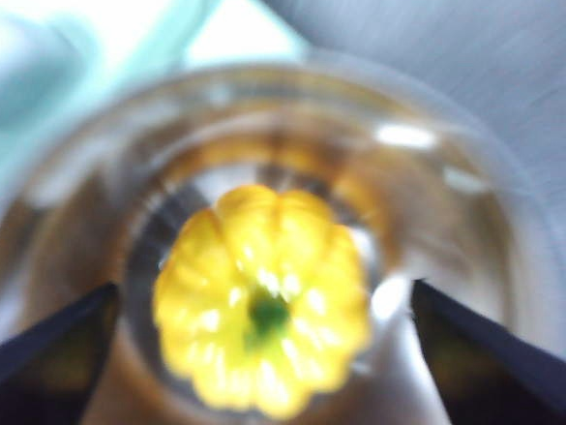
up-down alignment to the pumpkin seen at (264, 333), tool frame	down by 2cm
